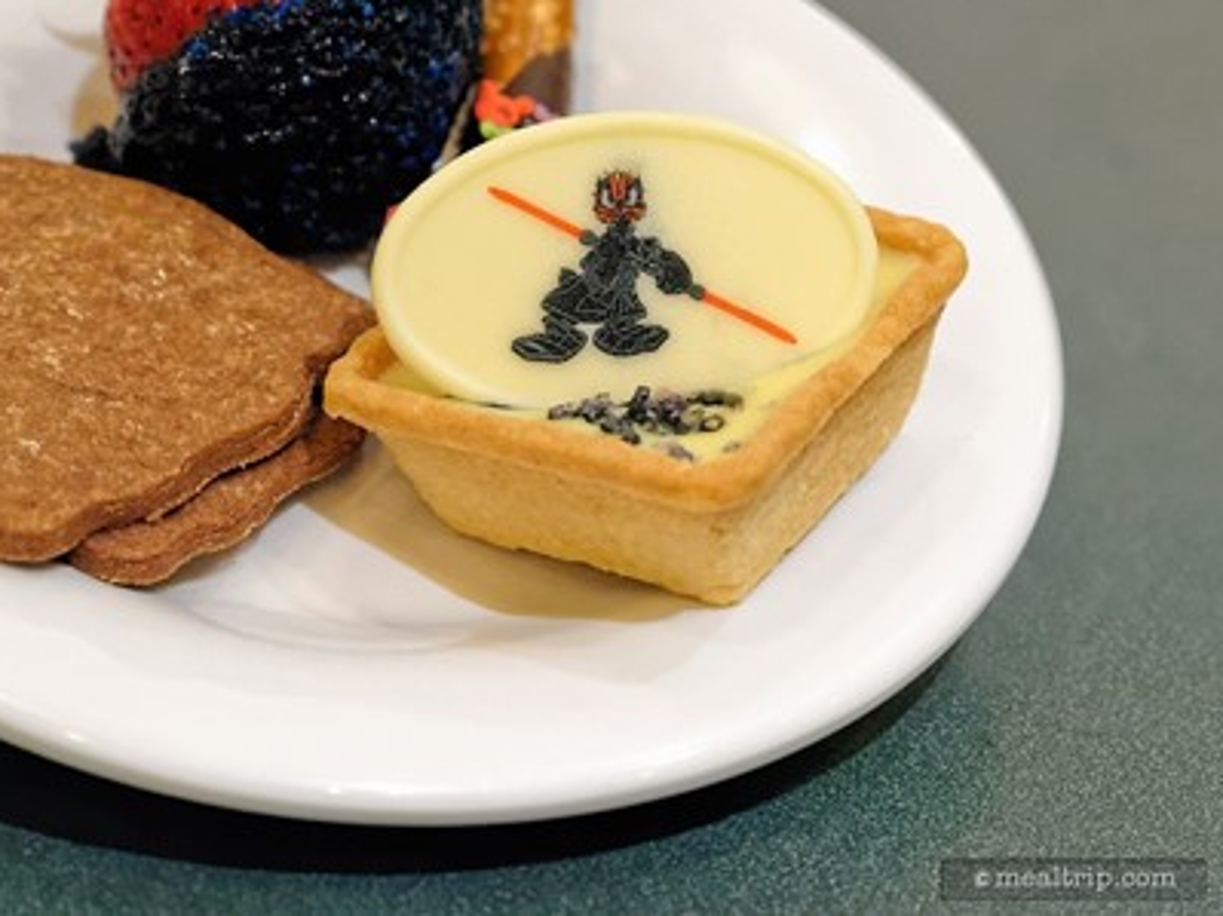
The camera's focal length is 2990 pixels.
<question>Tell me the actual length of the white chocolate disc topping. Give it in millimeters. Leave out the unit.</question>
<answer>48</answer>
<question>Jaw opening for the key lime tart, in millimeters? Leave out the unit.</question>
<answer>44</answer>
